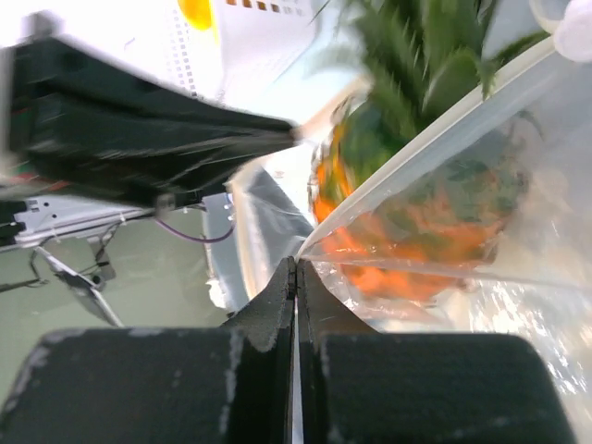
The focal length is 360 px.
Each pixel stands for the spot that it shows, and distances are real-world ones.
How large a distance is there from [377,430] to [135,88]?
18.9cm

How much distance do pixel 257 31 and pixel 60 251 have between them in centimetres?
90.0

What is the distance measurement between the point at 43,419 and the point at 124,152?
0.162 meters

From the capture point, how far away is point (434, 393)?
0.030m

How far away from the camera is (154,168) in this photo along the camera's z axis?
20.2 cm

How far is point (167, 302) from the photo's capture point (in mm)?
2569

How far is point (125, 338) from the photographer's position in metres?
0.034

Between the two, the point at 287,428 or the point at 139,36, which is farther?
the point at 139,36

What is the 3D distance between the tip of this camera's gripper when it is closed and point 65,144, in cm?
11.4

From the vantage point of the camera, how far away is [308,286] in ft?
0.360

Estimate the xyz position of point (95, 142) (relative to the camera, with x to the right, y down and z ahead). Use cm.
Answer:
(-9.3, -3.5, 16.4)

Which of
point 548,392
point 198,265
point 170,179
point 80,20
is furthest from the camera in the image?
point 198,265

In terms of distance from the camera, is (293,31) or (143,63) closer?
(293,31)

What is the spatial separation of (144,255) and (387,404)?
278.9 centimetres

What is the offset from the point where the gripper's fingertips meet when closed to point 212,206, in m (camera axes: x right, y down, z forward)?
(-0.222, -0.050, 0.789)

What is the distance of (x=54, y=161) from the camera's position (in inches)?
6.57

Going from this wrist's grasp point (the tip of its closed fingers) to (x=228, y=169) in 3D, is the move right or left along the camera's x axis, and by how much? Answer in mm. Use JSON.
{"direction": "left", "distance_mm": 43}

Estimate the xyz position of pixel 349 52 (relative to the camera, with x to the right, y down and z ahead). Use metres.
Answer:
(0.043, -0.142, 0.307)

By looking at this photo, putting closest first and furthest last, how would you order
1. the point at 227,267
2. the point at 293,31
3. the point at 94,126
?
the point at 94,126
the point at 293,31
the point at 227,267

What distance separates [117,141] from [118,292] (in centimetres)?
263.6

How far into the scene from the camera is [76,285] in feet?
3.002

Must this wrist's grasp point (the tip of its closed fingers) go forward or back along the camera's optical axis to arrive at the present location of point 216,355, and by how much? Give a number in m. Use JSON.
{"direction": "back", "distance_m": 0.117}

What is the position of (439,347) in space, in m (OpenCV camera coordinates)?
(0.013, 0.012, 0.033)

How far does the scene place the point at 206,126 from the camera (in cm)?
19.2

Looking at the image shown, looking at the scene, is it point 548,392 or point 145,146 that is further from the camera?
point 145,146

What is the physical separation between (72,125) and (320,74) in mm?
246

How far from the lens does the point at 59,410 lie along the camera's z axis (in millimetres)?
30
